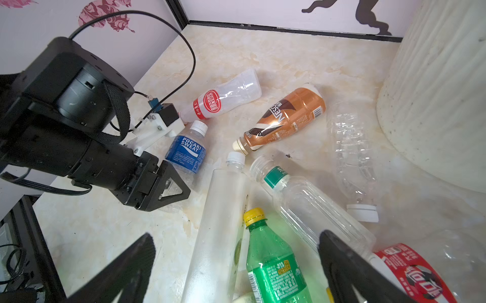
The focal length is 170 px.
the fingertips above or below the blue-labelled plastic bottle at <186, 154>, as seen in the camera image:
Below.
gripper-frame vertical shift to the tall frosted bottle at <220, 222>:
Down by 107 millimetres.
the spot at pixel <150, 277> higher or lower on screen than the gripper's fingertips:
Lower.
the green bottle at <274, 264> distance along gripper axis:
51 millimetres.
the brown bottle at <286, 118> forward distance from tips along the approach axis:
197 millimetres.
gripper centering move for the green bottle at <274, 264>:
Right by 44 millimetres, down by 111 millimetres.
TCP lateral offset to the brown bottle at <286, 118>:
Right by 84 millimetres.
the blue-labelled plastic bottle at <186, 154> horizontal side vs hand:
Left.
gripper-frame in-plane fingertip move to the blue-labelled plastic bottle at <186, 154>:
Left by 82 millimetres, down by 60 millimetres.
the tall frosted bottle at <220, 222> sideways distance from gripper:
Left by 19 millimetres.
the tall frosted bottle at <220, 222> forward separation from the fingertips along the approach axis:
100 millimetres.
